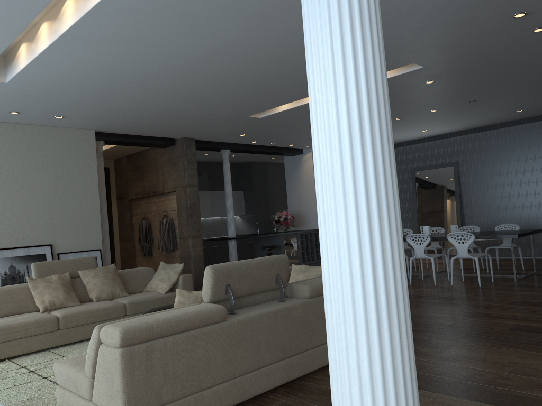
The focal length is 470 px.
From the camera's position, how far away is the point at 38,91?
18.5 ft

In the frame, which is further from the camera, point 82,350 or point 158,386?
point 82,350

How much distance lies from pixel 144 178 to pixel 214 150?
5.34 ft

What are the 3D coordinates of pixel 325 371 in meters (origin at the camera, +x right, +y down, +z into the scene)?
(0.43, 1.33, 3.70)

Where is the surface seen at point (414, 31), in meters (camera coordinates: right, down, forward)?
(1.44, -1.72, 4.71)

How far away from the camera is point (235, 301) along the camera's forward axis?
3.44m

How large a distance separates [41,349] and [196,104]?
12.3 feet

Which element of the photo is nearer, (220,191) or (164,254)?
(164,254)

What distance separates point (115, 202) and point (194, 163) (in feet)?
9.79

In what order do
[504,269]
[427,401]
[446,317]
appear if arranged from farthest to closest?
[504,269]
[446,317]
[427,401]

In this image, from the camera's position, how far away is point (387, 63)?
5620 millimetres

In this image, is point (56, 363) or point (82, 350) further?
point (82, 350)

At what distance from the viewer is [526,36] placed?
510 centimetres

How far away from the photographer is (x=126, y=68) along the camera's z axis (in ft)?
16.7

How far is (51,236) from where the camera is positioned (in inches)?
286

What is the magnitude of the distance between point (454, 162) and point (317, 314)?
8.66 meters

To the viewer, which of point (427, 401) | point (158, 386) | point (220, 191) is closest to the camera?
point (158, 386)

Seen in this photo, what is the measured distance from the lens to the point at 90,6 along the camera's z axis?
3.70m

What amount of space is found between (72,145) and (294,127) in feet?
13.1

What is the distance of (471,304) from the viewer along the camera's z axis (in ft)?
18.9

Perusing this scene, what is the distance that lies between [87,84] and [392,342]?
17.9 feet

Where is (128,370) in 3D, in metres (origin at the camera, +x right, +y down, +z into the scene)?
(-0.77, 0.91, 2.54)

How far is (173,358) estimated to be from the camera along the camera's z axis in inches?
108
